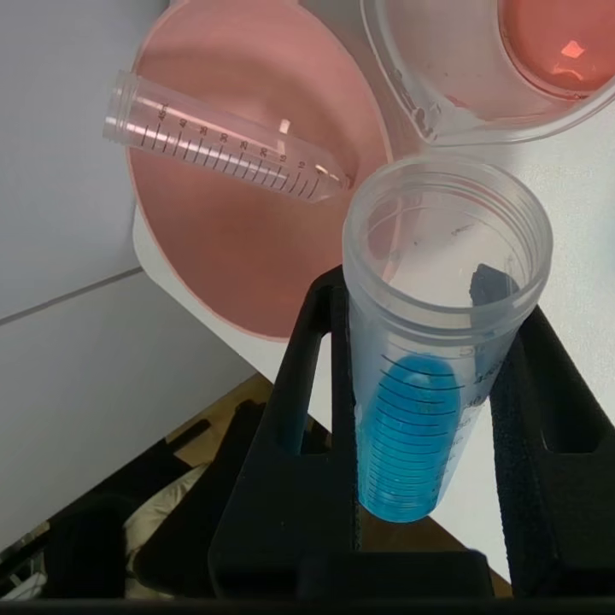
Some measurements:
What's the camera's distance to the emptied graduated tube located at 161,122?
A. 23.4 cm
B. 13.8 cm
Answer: A. 23.4 cm
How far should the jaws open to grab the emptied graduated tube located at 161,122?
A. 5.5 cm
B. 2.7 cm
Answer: B. 2.7 cm
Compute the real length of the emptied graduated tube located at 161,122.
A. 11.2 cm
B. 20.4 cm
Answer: A. 11.2 cm
